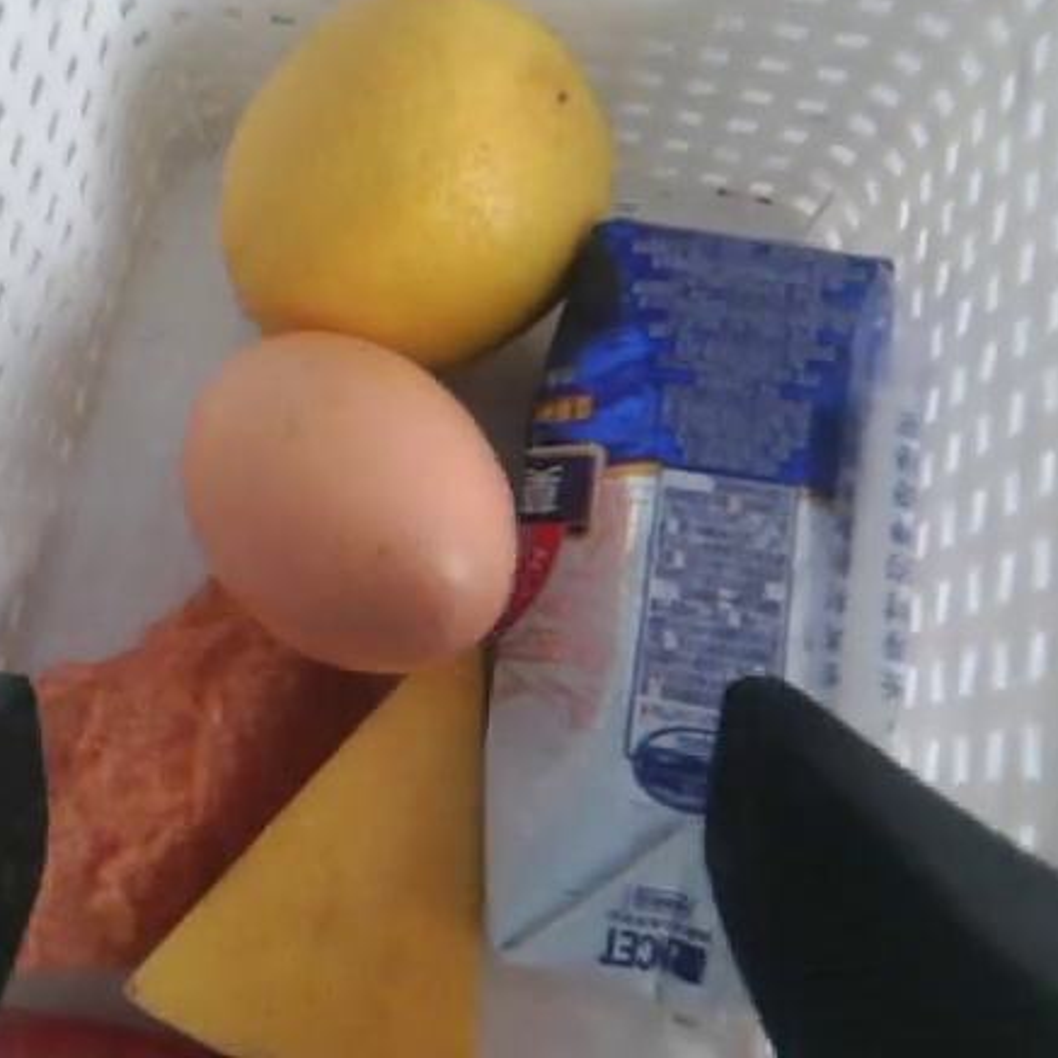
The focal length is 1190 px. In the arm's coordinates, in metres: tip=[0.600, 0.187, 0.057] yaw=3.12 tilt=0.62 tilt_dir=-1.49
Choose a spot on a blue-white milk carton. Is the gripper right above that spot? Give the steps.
Blue-white milk carton: at (693, 596)
Where the gripper would land: (399, 759)
Gap right in the picture ≈ 0.039 m
Gap up in the picture ≈ 0.022 m
Picture right, in the arm's axes = (cos(yaw), sin(yaw)) = (cos(3.12), sin(3.12)) = (-1.000, 0.022)
Picture up, in the arm's axes = (-sin(yaw), cos(yaw)) = (-0.022, -1.000)
Move = gap right × picture right + gap up × picture up = 0.039 × (-1.000, 0.022) + 0.022 × (-0.022, -1.000) = (-0.039, -0.021) m
New position = tip + move = (0.600, 0.187) + (-0.039, -0.021) = (0.561, 0.166) m
Distance to move = √((-0.039)² + (-0.021)²) = 0.044 m
Lined up (within 0.02 m)? 0.044 ≥ 0.02, so no
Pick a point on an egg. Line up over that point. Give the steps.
Egg: at (349, 499)
Where the gripper would land: (399, 759)
Gap right in the picture ≈ -0.007 m
Gap up in the picture ≈ 0.034 m
Picture right, in the arm's axes = (cos(yaw), sin(yaw)) = (cos(3.12), sin(3.12)) = (-1.000, 0.022)
Picture up, in the arm's axes = (-sin(yaw), cos(yaw)) = (-0.022, -1.000)
Move = gap right × picture right + gap up × picture up = -0.007 × (-1.000, 0.022) + 0.034 × (-0.022, -1.000) = (0.006, -0.034) m
New position = tip + move = (0.600, 0.187) + (0.006, -0.034) = (0.606, 0.153) m
Distance to move = √(0.006² + (-0.034)²) = 0.035 m
Lined up already (within 0.02 m)? 0.035 ≥ 0.02, so no
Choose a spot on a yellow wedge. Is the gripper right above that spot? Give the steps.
Yellow wedge: at (340, 889)
Where the gripper would land: (399, 759)
Gap right in the picture ≈ -0.008 m
Gap up in the picture ≈ -0.017 m
Picture right, in the arm's axes = (cos(yaw), sin(yaw)) = (cos(3.12), sin(3.12)) = (-1.000, 0.022)
Picture up, in the arm's axes = (-sin(yaw), cos(yaw)) = (-0.022, -1.000)
Move = gap right × picture right + gap up × picture up = -0.008 × (-1.000, 0.022) + (-0.017) × (-0.022, -1.000) = (0.008, 0.017) m
New position = tip + move = (0.600, 0.187) + (0.008, 0.017) = (0.608, 0.204) m
Distance to move = √(0.008² + 0.017²) = 0.019 m
Lined up (within 0.02 m)? 0.019 < 0.02, so yes
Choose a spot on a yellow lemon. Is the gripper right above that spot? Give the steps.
Yellow lemon: at (417, 165)
Where the gripper would land: (399, 759)
Gap right in the picture ≈ 0.002 m
Gap up in the picture ≈ 0.082 m
Picture right, in the arm's axes = (cos(yaw), sin(yaw)) = (cos(3.12), sin(3.12)) = (-1.000, 0.022)
Picture up, in the arm's axes = (-sin(yaw), cos(yaw)) = (-0.022, -1.000)
Move = gap right × picture right + gap up × picture up = 0.002 × (-1.000, 0.022) + 0.082 × (-0.022, -1.000) = (-0.004, -0.082) m
New position = tip + move = (0.600, 0.187) + (-0.004, -0.082) = (0.596, 0.105) m
Distance to move = √((-0.004)² + (-0.082)²) = 0.082 m
Lined up (within 0.02 m)? 0.082 ≥ 0.02, so no
